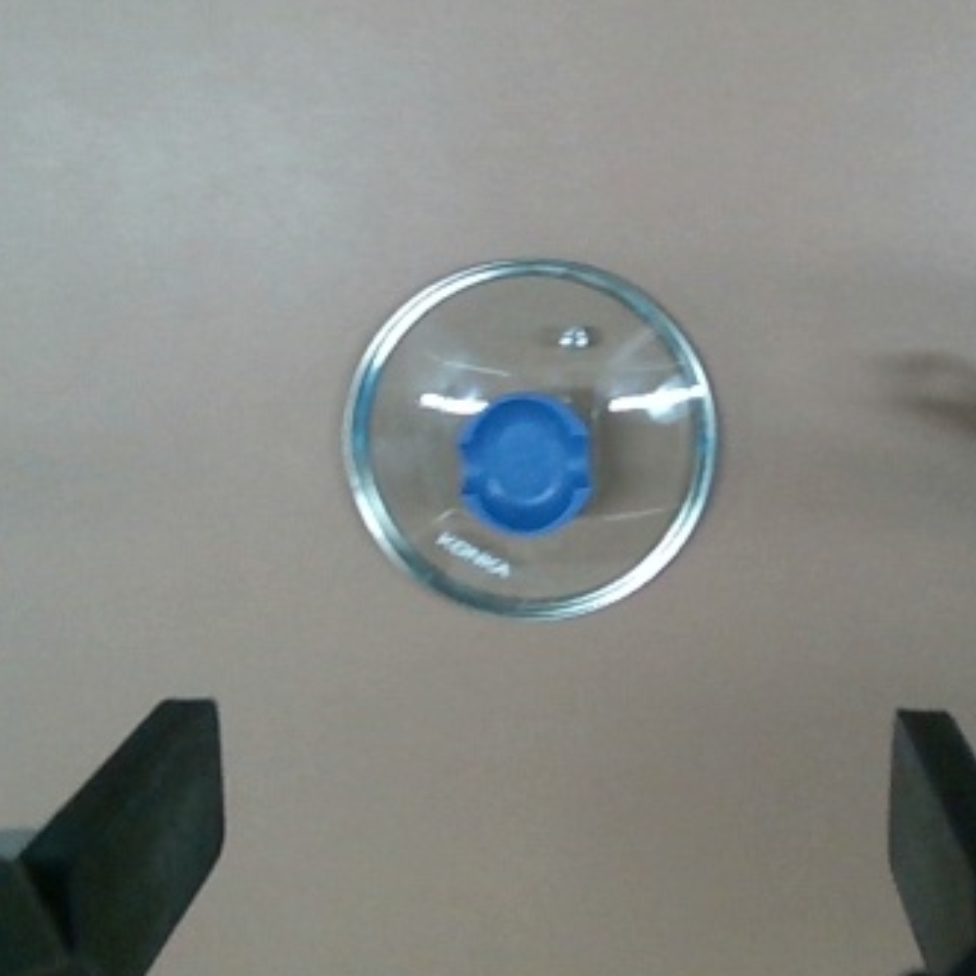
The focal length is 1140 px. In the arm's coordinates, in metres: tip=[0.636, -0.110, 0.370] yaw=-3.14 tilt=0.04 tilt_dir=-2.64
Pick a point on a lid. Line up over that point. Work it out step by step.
Lid: pixel (530, 439)
Where the gripper would land: (579, 439)
Offset right in the image ≈ -0.021 m
Offset up in the image ≈ 0.001 m
Image right, in the arm's axes = (cos(yaw), sin(yaw)) = (cos(-3.14), sin(-3.14)) = (-1.000, -0.002)
Image up, in the arm's axes = (-sin(yaw), cos(yaw)) = (0.002, -1.000)
Move = offset right × image right + offset up × image up = -0.021 × (-1.000, -0.002) + 0.001 × (0.002, -1.000) = (0.021, -0.001) m
Goal = tip + move = (0.636, -0.110) + (0.021, -0.001) = (0.657, -0.111) m
Length of the move = √(0.021² + (-0.001)²) = 0.021 m
Lined up to begin with (within 0.02 m)? 0.021 ≥ 0.02, so no
